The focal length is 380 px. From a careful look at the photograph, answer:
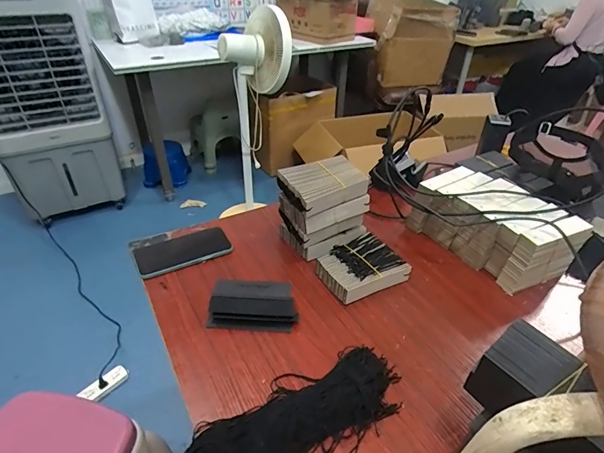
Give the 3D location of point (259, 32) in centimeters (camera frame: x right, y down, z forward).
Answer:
(-16.8, -77.0, 150.5)

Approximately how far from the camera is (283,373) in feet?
1.65

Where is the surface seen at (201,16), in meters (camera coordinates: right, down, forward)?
(-0.575, -1.200, 2.163)

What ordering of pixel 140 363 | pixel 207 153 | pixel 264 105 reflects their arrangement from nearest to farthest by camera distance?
1. pixel 140 363
2. pixel 264 105
3. pixel 207 153

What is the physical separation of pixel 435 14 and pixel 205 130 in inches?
59.36

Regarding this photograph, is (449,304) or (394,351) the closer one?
(394,351)

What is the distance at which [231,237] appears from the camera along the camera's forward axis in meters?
0.72

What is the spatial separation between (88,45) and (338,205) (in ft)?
7.22

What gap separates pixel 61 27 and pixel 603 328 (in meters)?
2.11

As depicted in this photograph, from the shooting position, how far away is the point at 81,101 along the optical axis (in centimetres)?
181.0

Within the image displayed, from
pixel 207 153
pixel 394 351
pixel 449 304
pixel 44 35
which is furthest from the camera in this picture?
pixel 207 153

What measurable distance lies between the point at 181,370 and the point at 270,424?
146 mm

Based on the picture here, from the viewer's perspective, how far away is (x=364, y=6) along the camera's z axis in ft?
7.49

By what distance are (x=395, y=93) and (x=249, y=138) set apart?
1.20m

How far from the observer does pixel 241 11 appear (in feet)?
7.48

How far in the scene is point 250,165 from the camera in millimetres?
1824

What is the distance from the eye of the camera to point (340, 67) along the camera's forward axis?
221.6cm

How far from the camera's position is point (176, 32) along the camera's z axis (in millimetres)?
1877

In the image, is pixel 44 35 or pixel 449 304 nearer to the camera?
pixel 449 304

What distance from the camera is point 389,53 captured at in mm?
2295

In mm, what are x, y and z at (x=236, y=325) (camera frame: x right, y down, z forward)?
(-97, 146, 560)

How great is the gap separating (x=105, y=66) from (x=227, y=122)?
29.23 inches

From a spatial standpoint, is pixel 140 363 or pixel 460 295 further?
pixel 140 363
